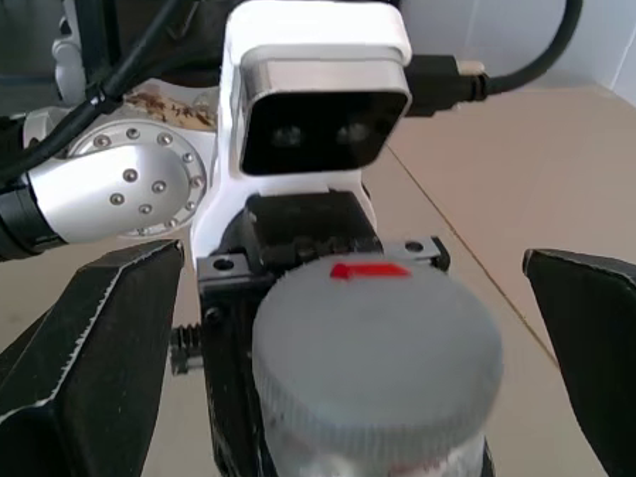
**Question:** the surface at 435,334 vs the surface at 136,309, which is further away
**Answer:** the surface at 435,334

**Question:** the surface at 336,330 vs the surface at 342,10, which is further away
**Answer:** the surface at 342,10

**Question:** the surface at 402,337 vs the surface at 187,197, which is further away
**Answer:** the surface at 187,197

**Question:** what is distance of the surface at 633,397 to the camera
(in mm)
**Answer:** 75 mm

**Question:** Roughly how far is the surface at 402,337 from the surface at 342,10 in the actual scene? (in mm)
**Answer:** 82 mm

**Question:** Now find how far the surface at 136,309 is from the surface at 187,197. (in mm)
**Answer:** 142 mm

